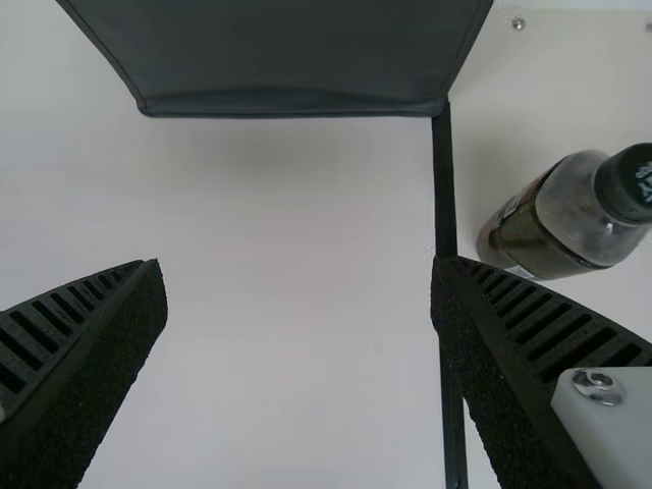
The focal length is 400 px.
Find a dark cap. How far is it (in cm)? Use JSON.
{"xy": [627, 183], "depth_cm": 19.8}
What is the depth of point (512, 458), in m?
0.068
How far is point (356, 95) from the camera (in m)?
0.360
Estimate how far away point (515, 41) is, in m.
0.412
